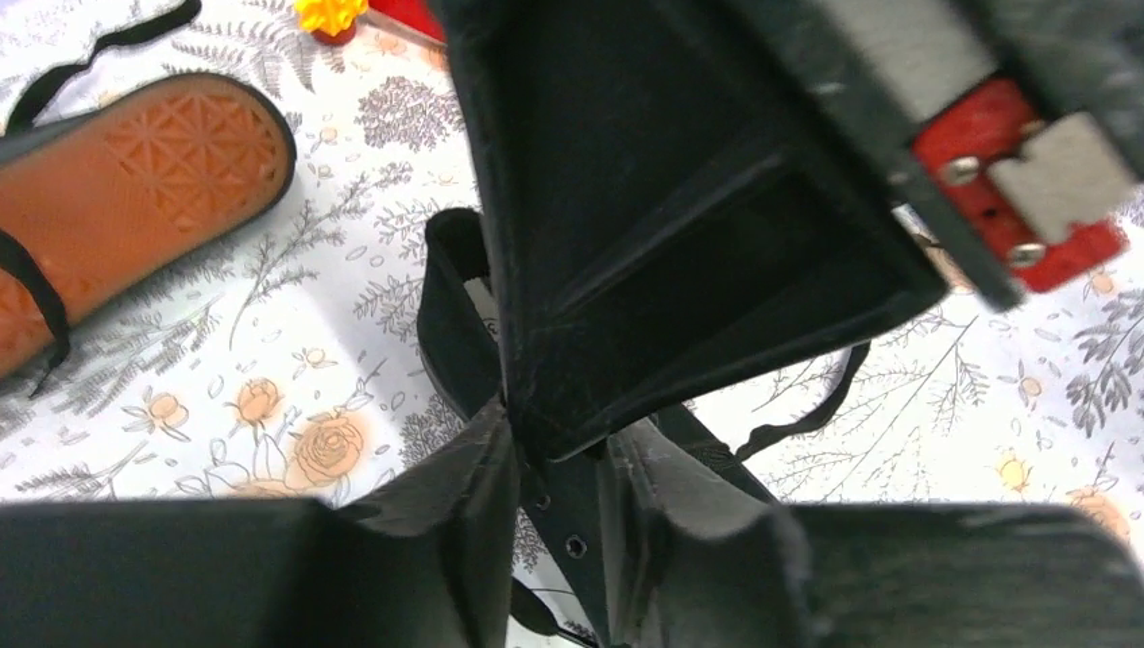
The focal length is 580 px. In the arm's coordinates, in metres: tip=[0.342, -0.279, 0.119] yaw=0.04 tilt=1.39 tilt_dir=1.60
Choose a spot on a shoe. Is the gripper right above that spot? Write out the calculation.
Shoe: at (136, 178)
Spot straight below the gripper: (566, 403)
Gap right in the image ≈ -0.176 m
Gap up in the image ≈ 0.113 m
Image right, in the arm's axes = (cos(yaw), sin(yaw)) = (cos(0.04), sin(0.04)) = (0.999, 0.040)
Image up, in the arm's axes = (-sin(yaw), cos(yaw)) = (-0.040, 0.999)
Move = gap right · image right + gap up · image up = -0.176 · (0.999, 0.040) + 0.113 · (-0.040, 0.999) = (-0.180, 0.106) m
Target = tip + move = (0.342, -0.279) + (-0.180, 0.106) = (0.162, -0.173) m
Distance to move = √((-0.180)² + 0.106²) = 0.209 m
Lined up (within 0.02 m)? 0.209 ≥ 0.02, so no
